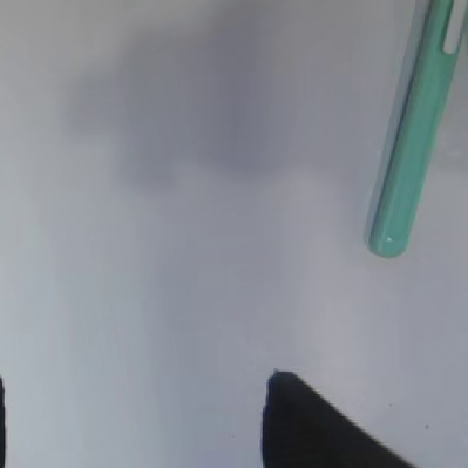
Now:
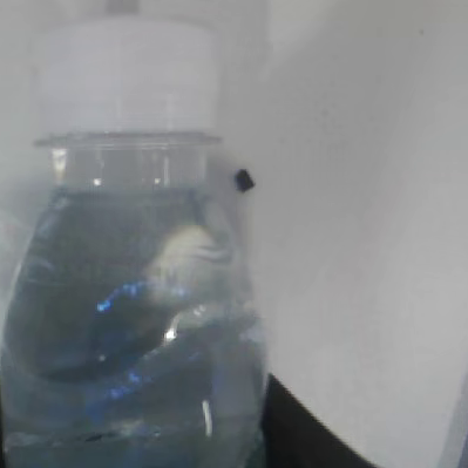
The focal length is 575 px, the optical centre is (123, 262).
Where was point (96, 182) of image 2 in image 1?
out of view
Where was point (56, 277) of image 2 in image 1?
out of view
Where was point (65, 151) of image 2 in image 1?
out of view
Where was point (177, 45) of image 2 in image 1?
out of view
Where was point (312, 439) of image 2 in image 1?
on the gripper
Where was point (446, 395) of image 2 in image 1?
out of view
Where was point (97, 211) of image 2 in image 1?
out of view
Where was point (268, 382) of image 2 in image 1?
on the gripper
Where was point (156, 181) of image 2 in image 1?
out of view
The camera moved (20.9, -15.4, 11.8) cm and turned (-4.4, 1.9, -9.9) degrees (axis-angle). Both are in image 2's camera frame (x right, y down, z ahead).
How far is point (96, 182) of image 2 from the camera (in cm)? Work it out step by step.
Same point in image 1: out of view, so can't triangulate
Depth ≈ 13.4 cm
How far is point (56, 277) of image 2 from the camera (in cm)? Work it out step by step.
Same point in image 1: out of view, so can't triangulate
Depth ≈ 13.2 cm
